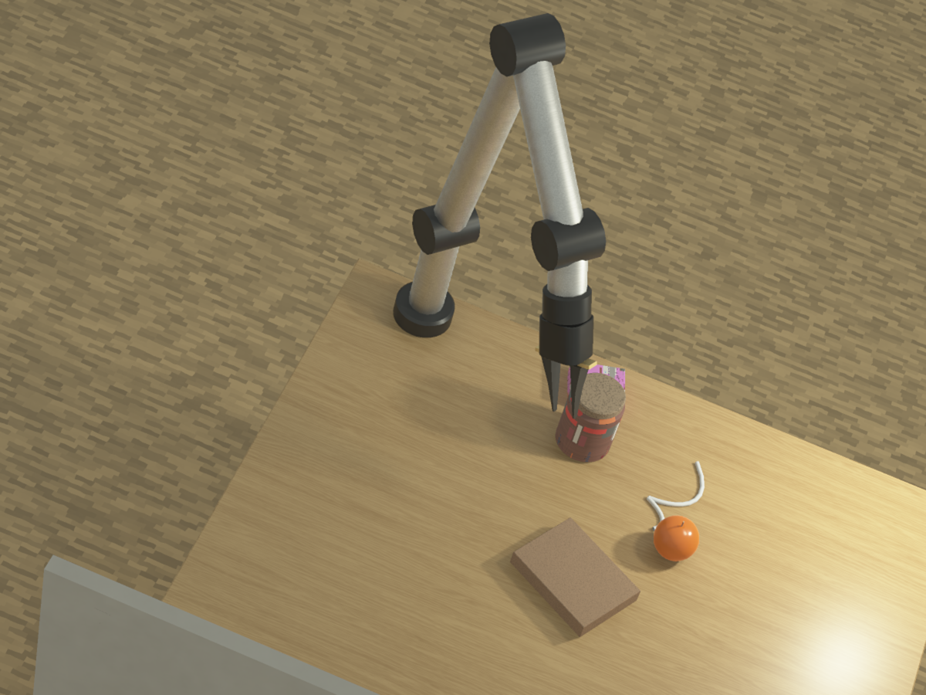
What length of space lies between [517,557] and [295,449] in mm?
346

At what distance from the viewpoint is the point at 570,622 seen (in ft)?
10.16

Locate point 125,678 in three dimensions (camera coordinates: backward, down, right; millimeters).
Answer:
(-2453, 350, -358)

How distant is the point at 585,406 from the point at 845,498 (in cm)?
42.5

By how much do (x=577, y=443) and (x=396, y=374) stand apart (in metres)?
0.28

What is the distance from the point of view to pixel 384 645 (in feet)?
9.94

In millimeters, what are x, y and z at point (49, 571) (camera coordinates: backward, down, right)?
(-2363, 229, -422)

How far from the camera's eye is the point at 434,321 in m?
3.36

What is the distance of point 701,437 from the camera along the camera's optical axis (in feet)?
11.03

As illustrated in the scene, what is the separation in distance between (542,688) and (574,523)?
0.848 feet

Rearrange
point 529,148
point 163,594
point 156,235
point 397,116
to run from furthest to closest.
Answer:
1. point 397,116
2. point 156,235
3. point 163,594
4. point 529,148

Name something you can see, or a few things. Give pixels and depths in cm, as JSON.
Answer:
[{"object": "box", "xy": [575, 577], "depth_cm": 312.7}]

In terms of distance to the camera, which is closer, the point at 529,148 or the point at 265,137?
the point at 529,148

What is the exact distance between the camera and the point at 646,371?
4.27 metres

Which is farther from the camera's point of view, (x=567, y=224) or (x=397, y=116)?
(x=397, y=116)

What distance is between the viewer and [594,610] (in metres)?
3.10

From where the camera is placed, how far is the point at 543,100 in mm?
2915

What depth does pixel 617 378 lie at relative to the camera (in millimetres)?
3368
